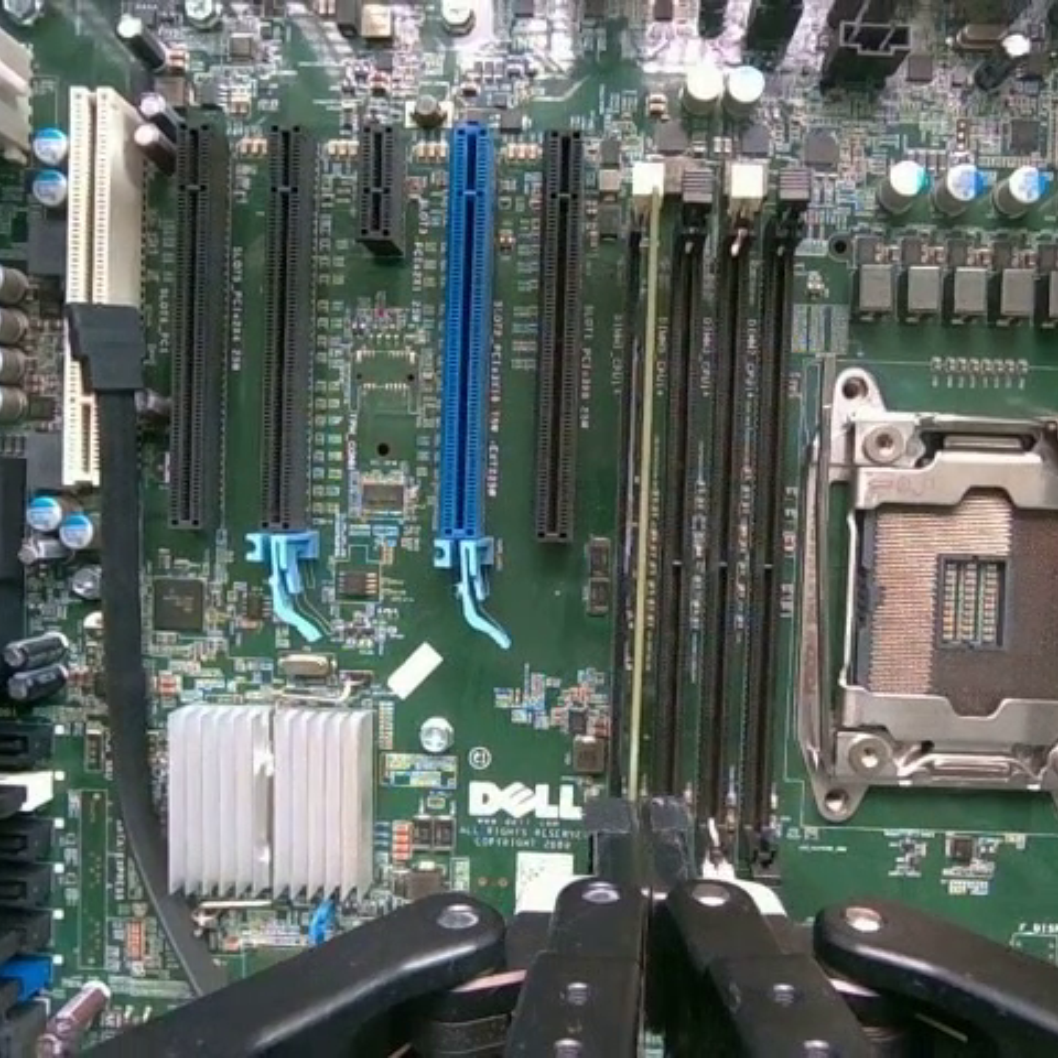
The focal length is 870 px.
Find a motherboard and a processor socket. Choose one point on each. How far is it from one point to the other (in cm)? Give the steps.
Motherboard: at (653, 380), depth ≈ 19.4 cm
Processor socket: at (981, 538), depth ≈ 19.5 cm
Offset across the image ≈ 8.2 cm
Depth offset = 19.5 − 19.4 = 0.1 cm
Straight-line distance = √(offset across the image² + depth offset²) = √(8.2² + 0.1²) = 8.2 cm
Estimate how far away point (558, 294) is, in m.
0.194
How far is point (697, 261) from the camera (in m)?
0.193
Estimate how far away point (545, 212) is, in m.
0.192
